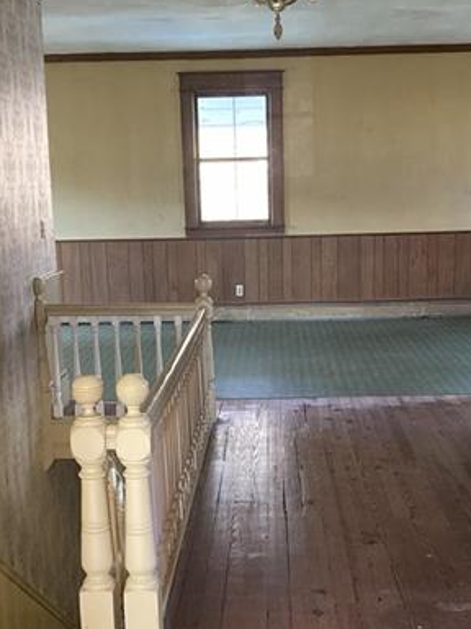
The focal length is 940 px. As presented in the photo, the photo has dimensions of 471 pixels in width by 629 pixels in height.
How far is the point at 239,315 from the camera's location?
10410mm

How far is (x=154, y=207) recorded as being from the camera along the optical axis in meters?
10.5

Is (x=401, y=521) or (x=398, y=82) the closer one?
(x=401, y=521)

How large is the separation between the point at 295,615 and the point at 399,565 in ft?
1.95

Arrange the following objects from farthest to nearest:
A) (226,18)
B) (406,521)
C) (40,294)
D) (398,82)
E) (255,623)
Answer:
(398,82) > (226,18) > (40,294) > (406,521) > (255,623)

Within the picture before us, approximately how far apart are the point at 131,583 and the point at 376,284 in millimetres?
7899

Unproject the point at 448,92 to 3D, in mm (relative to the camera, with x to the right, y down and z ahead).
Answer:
(2272, -2340, 10210)

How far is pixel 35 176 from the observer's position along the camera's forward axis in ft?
20.3

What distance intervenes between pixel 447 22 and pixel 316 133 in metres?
2.15

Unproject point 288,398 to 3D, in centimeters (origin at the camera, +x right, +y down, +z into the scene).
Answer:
(38, 60, 662)

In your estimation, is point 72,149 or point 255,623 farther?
point 72,149

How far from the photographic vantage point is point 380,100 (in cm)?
1024

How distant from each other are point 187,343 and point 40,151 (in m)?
2.50

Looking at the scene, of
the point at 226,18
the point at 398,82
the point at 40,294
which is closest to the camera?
the point at 40,294

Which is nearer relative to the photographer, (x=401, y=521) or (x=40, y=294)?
(x=401, y=521)

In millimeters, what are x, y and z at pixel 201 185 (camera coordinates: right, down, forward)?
(-360, -1379, 10399)

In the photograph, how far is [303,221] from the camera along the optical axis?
10407 millimetres

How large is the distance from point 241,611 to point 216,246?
7.42m

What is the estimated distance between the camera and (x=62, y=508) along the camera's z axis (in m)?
6.28

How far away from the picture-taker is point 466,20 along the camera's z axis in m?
8.46

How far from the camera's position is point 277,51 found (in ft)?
32.9

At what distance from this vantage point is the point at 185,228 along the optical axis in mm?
10440

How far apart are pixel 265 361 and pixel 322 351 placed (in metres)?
0.66
